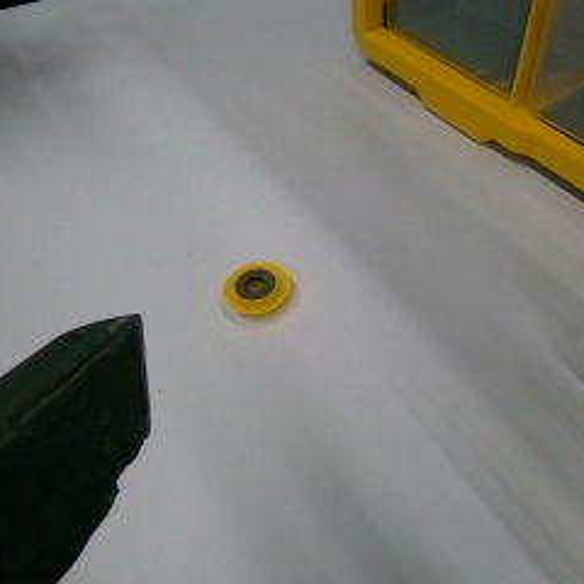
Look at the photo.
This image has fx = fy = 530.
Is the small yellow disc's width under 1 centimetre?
No
